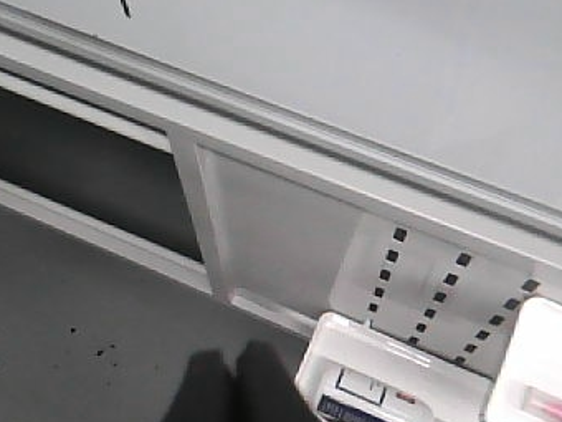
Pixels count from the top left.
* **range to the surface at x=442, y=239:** 47 cm
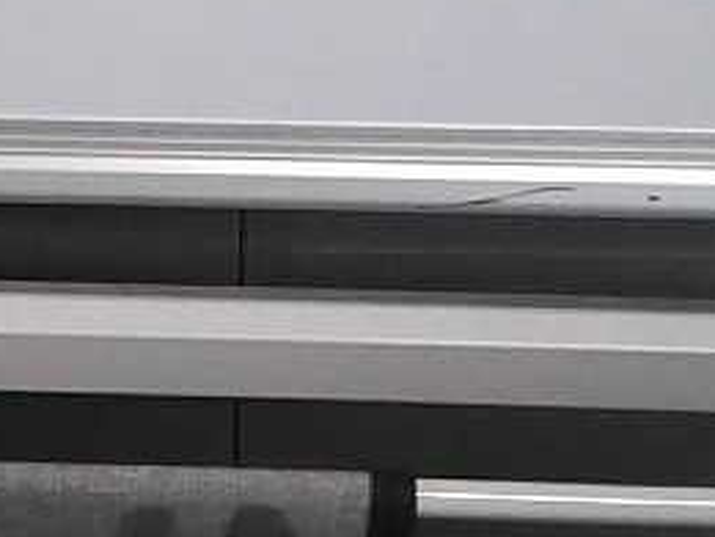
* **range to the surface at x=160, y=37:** 27 cm
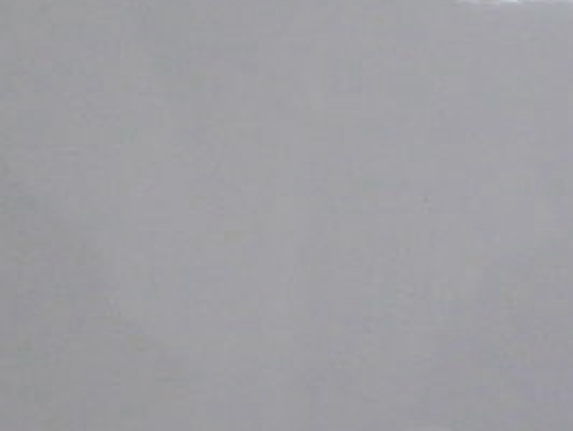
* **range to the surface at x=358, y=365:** 32 cm
